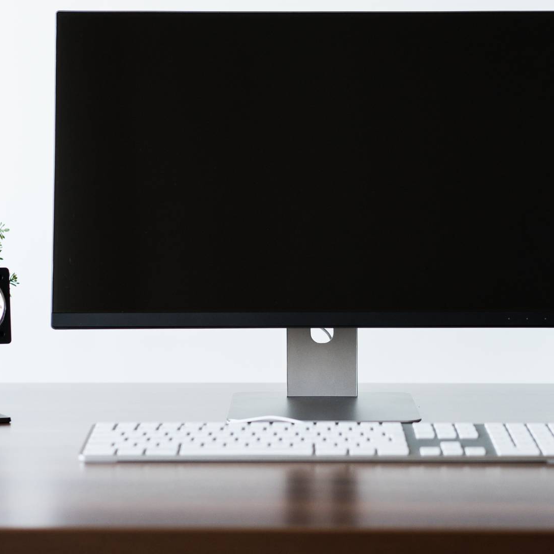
Estimate the true distance between the computer monitor at (321, 178) and the monitor stand at (325, 386). Measure in meters.
0.21 m

Range to the monitor stand at (325, 386), in meters?
1.31 m

How far away from the viewer does the computer monitor sit, in meters?
1.28 m

